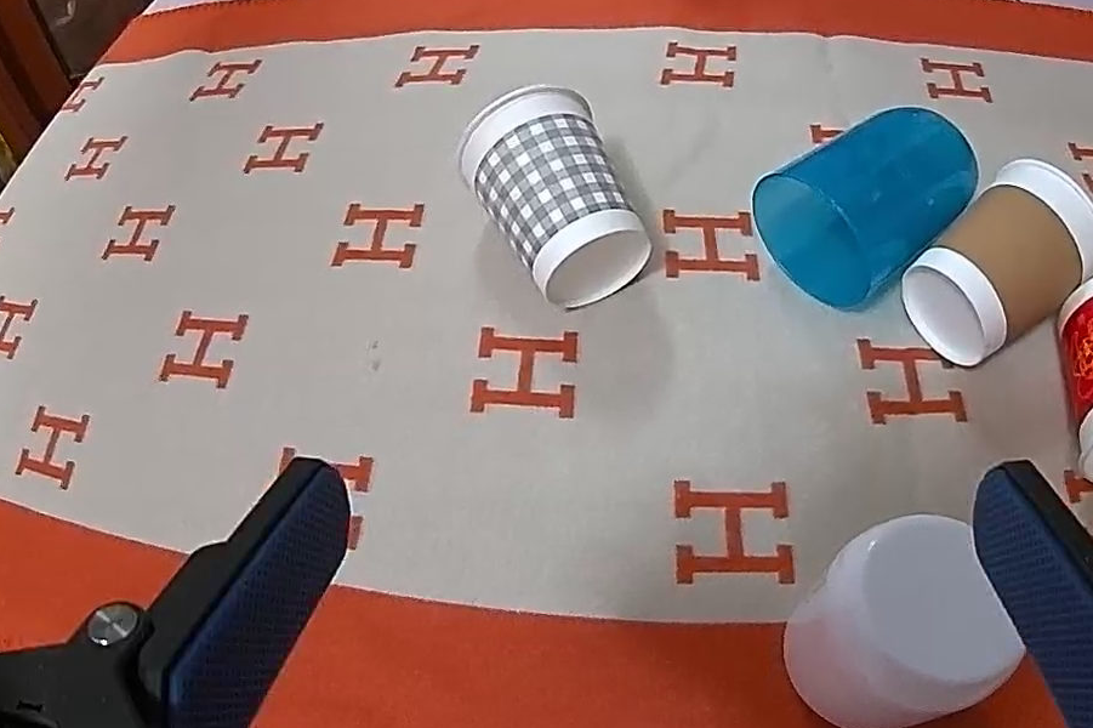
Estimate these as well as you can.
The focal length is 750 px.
**If one arm comes in from the left edge of the photo and another from the right, which arm is farther from the blue plastic cup, right or left?**
left

**If the camera turned away from the blue plastic cup by mistake, from which edge of the view would the blue plastic cup leave, right or left?**
right

